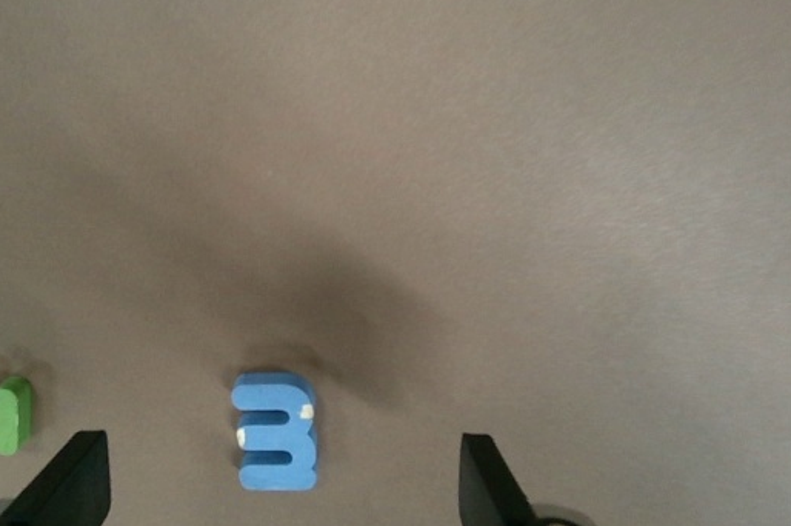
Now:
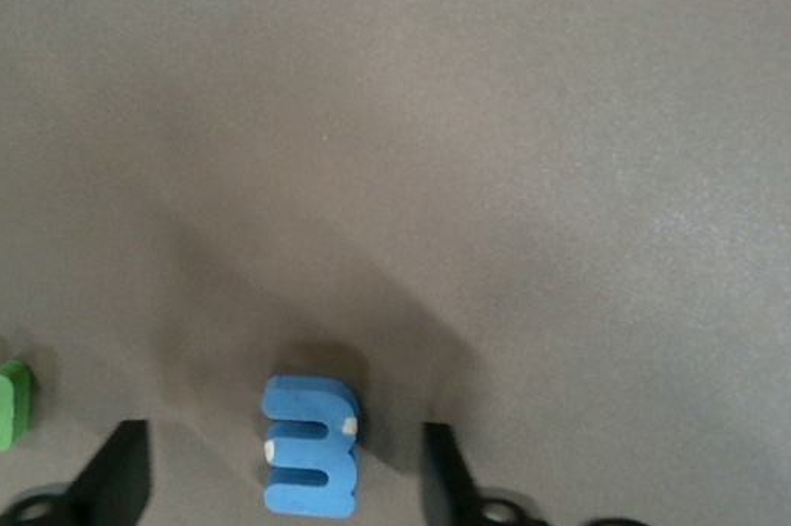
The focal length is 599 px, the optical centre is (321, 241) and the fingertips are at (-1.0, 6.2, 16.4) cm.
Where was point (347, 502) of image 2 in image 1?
[309, 476]
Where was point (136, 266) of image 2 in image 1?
[117, 288]
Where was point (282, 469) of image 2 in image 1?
[253, 453]
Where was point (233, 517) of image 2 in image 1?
[214, 497]
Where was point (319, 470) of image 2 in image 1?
[283, 451]
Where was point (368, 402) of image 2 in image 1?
[321, 389]
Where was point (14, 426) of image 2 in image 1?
[19, 433]
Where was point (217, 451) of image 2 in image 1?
[197, 441]
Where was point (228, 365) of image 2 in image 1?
[201, 367]
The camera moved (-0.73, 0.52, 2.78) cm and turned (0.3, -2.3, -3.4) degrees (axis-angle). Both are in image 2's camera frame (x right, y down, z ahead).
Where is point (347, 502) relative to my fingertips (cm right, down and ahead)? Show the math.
In image 1: (309, 476)
Lens distortion: small
With the camera's turn undone = (309, 476) rotated by (-0.3, 2.3, 3.4) degrees = (319, 479)
Parallax in x = 319 − 347 = -28 px
Pixels from centre = 319 − 321 = -2 px
Depth = (focal length × move right − pixels from centre × move ahead) / parallax = (599 × (-0.73) − (-2) × 2.78) / (-28) = (-437.27 − (-5.56)) / (-28) = -431.71 / (-28) = 15.4 cm
Right of the camera = (x − centre x) × depth / focal length = (347 − 321) × 15.4 / 599 = 0.7 cm
Down from the camera = (y − centre y) × depth / focal length = (502 − 241) × 15.4 / 599 = 6.7 cm
Offset = (right, down, depth) − fingertips = (0.7, 6.7, 15.4) − (-1.0, 6.2, 16.4) = (1.7, 0.5, -1.0) cm
Between the fingers? yes
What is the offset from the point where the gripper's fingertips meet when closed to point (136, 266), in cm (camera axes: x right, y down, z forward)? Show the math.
In image 1: (117, 288)
Lens distortion: small
With the camera's turn undone = (117, 288) rotated by (-0.3, 2.3, 3.4) degrees = (141, 279)
Parallax in y = 279 − 266 = 13 px
Pixels from centre = 279 − 241 = 38 px
Depth = (focal length × move down − pixels from centre × move ahead) / parallax = (599 × 0.52 − 38 × 2.78) / 13 = (311.48 − 105.64) / 13 = 205.84 / 13 = 15.8 cm
Right of the camera = (x − centre x) × depth / focal length = (136 − 321) × 15.8 / 599 = -4.9 cm
Down from the camera = (y − centre y) × depth / focal length = (266 − 241) × 15.8 / 599 = 0.7 cm
Offset = (right, down, depth) − fingertips = (-4.9, 0.7, 15.8) − (-1.0, 6.2, 16.4) = (-3.9, -5.5, -0.6) cm
Between the fingers? no
